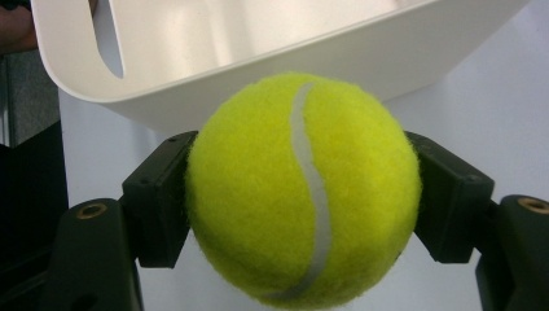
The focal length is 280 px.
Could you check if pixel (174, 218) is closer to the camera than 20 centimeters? yes
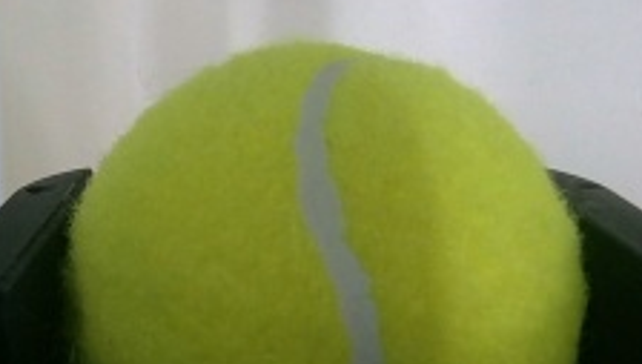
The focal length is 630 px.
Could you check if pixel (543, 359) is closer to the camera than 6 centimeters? no
